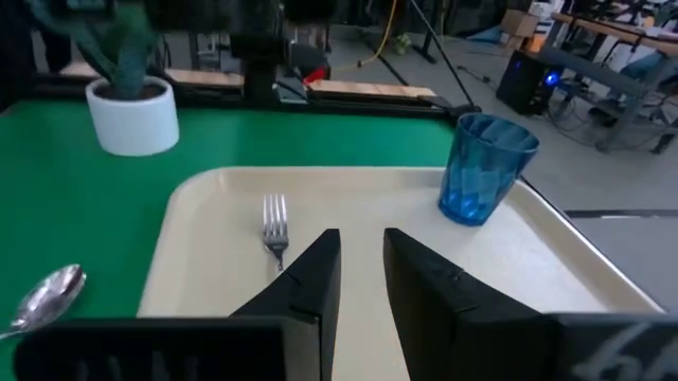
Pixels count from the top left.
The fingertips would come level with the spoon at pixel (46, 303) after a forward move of 4.3in.
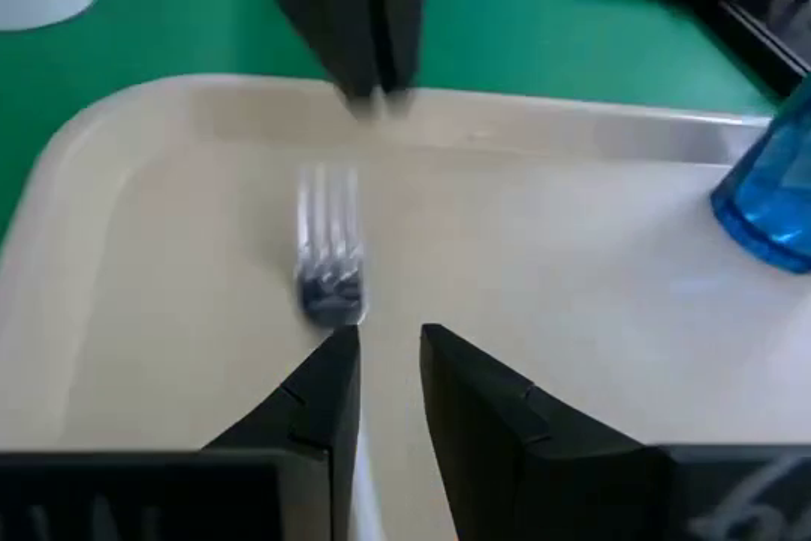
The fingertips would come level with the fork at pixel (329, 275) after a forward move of 3.2in.
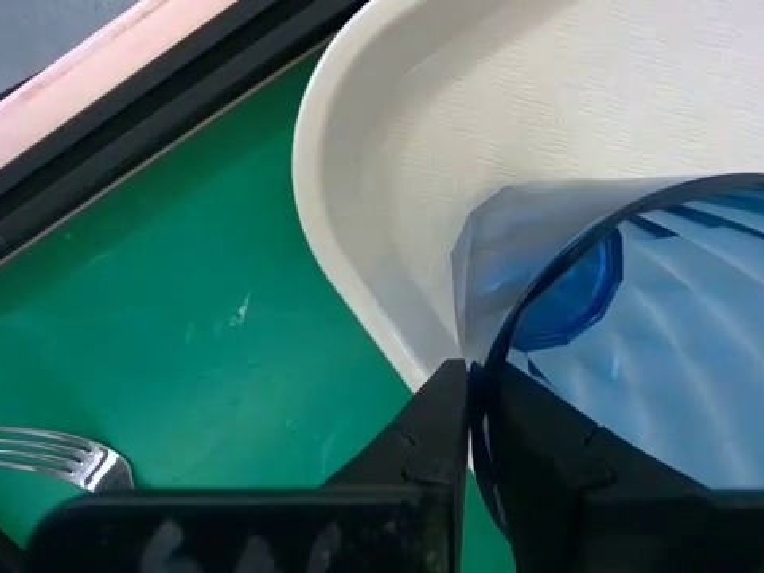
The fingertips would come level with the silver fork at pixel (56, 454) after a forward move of 3.5in.
